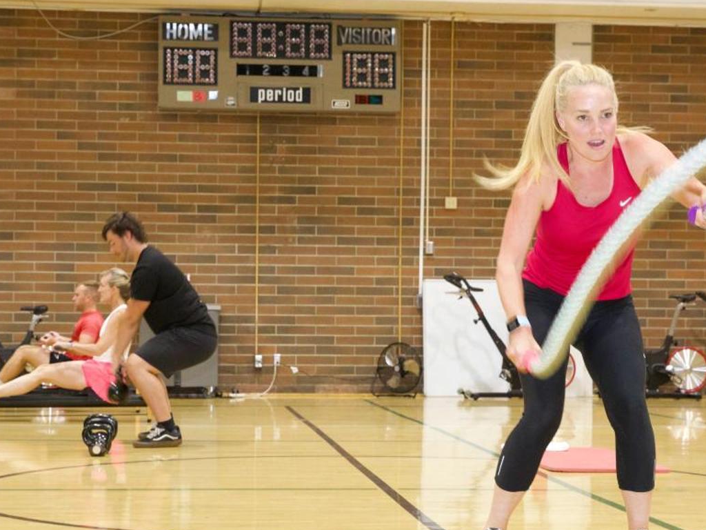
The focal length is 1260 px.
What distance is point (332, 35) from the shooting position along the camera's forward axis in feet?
42.0

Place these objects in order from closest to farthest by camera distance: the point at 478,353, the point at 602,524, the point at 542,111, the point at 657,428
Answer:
1. the point at 542,111
2. the point at 602,524
3. the point at 657,428
4. the point at 478,353

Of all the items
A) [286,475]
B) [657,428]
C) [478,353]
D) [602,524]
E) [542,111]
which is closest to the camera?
[542,111]

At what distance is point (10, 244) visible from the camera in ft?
42.0

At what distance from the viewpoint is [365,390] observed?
13.1 metres

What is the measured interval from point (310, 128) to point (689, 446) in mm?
6509

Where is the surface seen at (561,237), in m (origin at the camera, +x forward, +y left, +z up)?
(3.60, -0.59, 0.08)

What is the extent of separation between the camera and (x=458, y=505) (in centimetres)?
513

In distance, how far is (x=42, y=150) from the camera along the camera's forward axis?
1287 centimetres

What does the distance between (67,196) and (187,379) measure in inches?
89.0

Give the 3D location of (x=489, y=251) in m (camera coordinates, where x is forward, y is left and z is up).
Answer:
(13.44, -1.45, 0.14)

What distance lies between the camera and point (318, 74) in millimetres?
12777

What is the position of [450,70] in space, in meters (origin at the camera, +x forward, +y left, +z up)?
(13.38, -1.02, 2.04)

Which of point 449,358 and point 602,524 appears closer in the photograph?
point 602,524

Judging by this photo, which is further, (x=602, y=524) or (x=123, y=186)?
(x=123, y=186)

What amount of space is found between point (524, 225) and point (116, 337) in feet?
13.3

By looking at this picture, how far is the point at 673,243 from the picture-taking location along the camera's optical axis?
13534 mm

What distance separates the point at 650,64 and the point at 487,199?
7.41ft

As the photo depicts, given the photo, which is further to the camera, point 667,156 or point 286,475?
point 286,475

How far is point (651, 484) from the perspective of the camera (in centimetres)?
378

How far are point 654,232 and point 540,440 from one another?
1032 centimetres

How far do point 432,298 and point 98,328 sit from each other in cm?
404

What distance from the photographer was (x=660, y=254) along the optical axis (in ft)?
44.3
